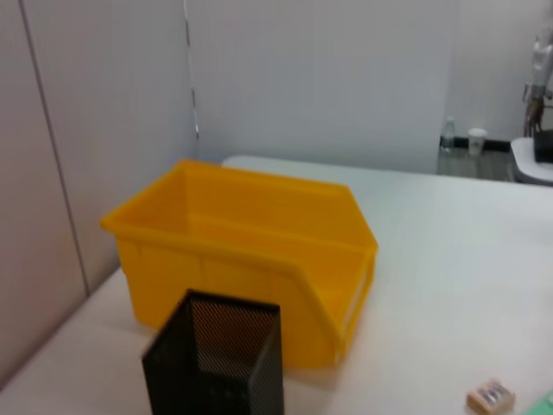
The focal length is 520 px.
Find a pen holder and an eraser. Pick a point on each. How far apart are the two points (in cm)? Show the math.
Pen holder: pixel (217, 358), depth ≈ 40.5 cm
Eraser: pixel (492, 397), depth ≈ 41.4 cm
Gap across the image ≈ 21.6 cm
Depth gap = 41.4 - 40.5 = 0.9 cm
Distance = √(gap across the image² + depth gap²) = √(21.6² + 0.9²) = 21.6 cm
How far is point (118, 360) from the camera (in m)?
0.478
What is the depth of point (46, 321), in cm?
50.6
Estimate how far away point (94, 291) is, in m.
0.581
